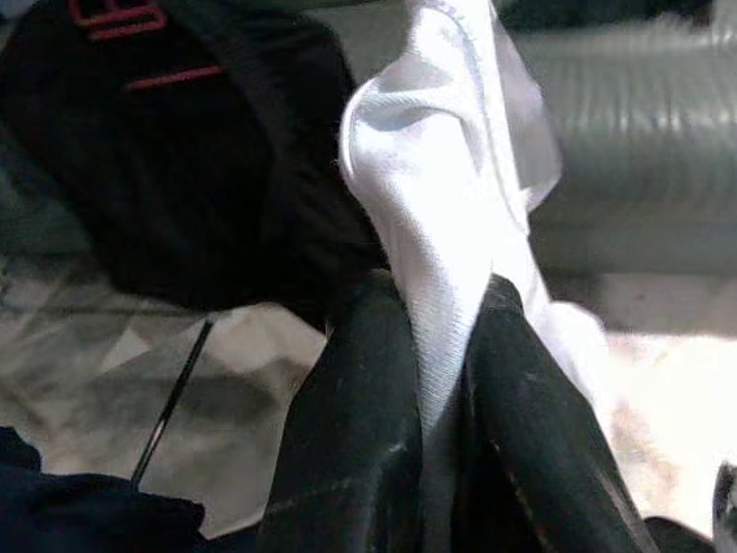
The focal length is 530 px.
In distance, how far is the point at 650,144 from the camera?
25.62 inches

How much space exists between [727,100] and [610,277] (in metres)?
0.376

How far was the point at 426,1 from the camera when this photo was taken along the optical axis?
97 mm

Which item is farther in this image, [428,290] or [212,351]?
[212,351]

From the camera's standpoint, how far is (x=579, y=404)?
0.060 meters

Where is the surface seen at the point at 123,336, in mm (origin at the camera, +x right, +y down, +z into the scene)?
(-525, 130, 1136)

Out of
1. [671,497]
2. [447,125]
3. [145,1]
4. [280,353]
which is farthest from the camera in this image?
[280,353]

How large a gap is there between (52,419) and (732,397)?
1.223 m

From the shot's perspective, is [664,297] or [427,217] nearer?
[427,217]

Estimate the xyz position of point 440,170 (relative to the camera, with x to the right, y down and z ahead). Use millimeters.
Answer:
(11, -16, 78)

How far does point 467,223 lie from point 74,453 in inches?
44.39

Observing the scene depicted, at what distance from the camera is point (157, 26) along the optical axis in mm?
459

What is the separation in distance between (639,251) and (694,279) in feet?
0.578

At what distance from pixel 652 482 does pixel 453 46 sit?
86.6 centimetres

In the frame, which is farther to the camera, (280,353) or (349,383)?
(280,353)

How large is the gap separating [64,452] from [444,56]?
3.739 feet

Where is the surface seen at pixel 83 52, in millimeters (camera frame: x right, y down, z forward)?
(-268, -211, 490)

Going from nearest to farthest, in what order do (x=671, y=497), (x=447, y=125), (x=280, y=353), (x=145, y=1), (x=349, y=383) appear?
(x=349, y=383), (x=447, y=125), (x=145, y=1), (x=671, y=497), (x=280, y=353)

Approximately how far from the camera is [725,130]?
2.054 feet

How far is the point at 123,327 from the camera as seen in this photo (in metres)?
1.153

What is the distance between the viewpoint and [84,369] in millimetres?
1107

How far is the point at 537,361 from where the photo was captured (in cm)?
6.3

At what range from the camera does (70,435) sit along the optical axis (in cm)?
101.7
